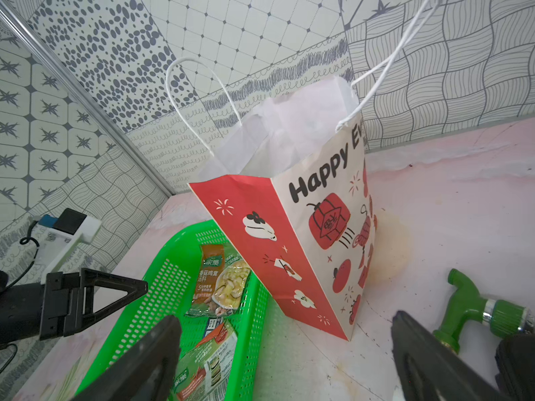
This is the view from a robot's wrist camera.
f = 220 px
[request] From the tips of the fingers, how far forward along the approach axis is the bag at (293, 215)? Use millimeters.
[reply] about 97 mm
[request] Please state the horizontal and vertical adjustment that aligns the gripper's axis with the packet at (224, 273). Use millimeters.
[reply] 124 mm left, 254 mm down
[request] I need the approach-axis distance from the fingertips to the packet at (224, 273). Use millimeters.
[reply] about 286 mm
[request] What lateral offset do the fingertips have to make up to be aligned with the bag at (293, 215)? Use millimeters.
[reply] 7 mm right
